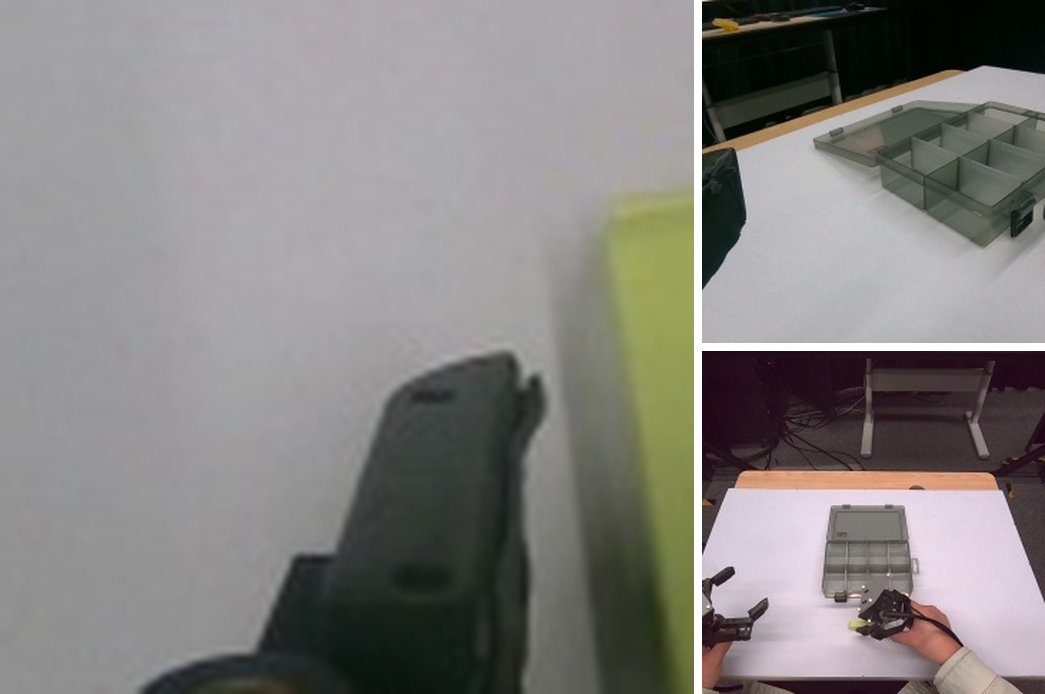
1. Compute the depth of the point at (617, 23) in camera coordinates.
About 130 millimetres from the camera.
2. how far away is the point at (637, 439) from the camera in this shot
Close to 111 millimetres.
3. I want to know how far the point at (617, 23) is from the point at (320, 300).
Straight line: 37 millimetres.
4. Guess how far the point at (320, 300) is from the lens.
That's 126 millimetres.
